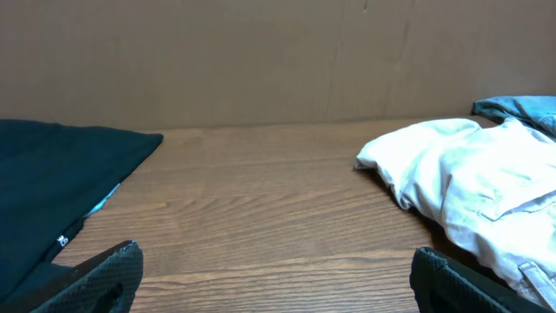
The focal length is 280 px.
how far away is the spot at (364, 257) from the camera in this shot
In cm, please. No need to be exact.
31
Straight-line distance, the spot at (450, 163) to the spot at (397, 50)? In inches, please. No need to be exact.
13
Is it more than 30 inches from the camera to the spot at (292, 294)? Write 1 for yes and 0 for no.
0
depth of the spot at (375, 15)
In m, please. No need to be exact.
0.54
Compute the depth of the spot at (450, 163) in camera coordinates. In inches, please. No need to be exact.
14
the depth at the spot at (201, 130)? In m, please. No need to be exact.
0.60
